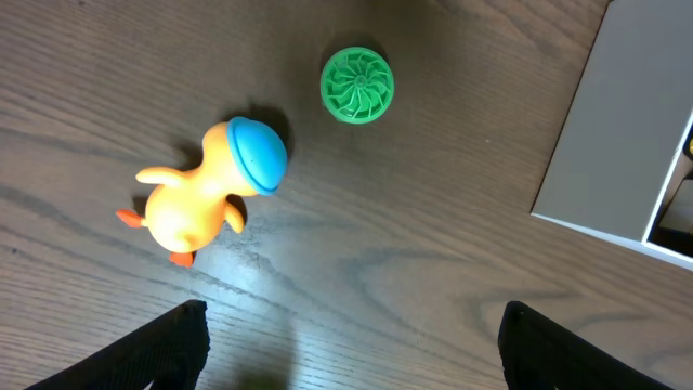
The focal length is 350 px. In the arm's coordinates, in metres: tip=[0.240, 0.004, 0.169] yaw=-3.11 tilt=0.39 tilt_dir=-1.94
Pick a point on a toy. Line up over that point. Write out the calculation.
Toy: at (242, 169)
Going straight down, the gripper lands at: (309, 216)
Offset right in the image ≈ -0.044 m
Offset up in the image ≈ 0.037 m
Image right, in the arm's axes = (cos(yaw), sin(yaw)) = (cos(-3.11), sin(-3.11)) = (-1.000, -0.032)
Image up, in the arm's axes = (-sin(yaw), cos(yaw)) = (0.032, -1.000)
Move = offset right * image right + offset up * image up = -0.044 * (-1.000, -0.032) + 0.037 * (0.032, -1.000) = (0.045, -0.036) m
Goal = tip + move = (0.240, 0.004) + (0.045, -0.036) = (0.285, -0.032) m
Distance to move = sqrt(0.045^2 + (-0.036)^2) = 0.058 m
Lined up to begin with (within 0.02 m)? 0.058 >= 0.02, so no
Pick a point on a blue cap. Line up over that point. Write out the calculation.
Blue cap: at (258, 151)
Going straight down, the gripper lands at: (309, 216)
Offset right in the image ≈ -0.034 m
Offset up in the image ≈ 0.049 m
Image right, in the arm's axes = (cos(yaw), sin(yaw)) = (cos(-3.11), sin(-3.11)) = (-1.000, -0.032)
Image up, in the arm's axes = (-sin(yaw), cos(yaw)) = (0.032, -1.000)
Move = offset right * image right + offset up * image up = -0.034 * (-1.000, -0.032) + 0.049 * (0.032, -1.000) = (0.036, -0.048) m
Goal = tip + move = (0.240, 0.004) + (0.036, -0.048) = (0.276, -0.044) m
Distance to move = sqrt(0.036^2 + (-0.048)^2) = 0.060 m
Lined up to begin with (within 0.02 m)? 0.060 >= 0.02, so no
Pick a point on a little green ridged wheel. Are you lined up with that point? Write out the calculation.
Little green ridged wheel: at (357, 80)
Going straight down, the gripper lands at: (309, 216)
Offset right in the image ≈ 0.030 m
Offset up in the image ≈ 0.097 m
Image right, in the arm's axes = (cos(yaw), sin(yaw)) = (cos(-3.11), sin(-3.11)) = (-1.000, -0.032)
Image up, in the arm's axes = (-sin(yaw), cos(yaw)) = (0.032, -1.000)
Move = offset right * image right + offset up * image up = 0.030 * (-1.000, -0.032) + 0.097 * (0.032, -1.000) = (-0.027, -0.098) m
Goal = tip + move = (0.240, 0.004) + (-0.027, -0.098) = (0.213, -0.094) m
Distance to move = sqrt((-0.027)^2 + (-0.098)^2) = 0.102 m
Lined up (within 0.02 m)? 0.102 >= 0.02, so no
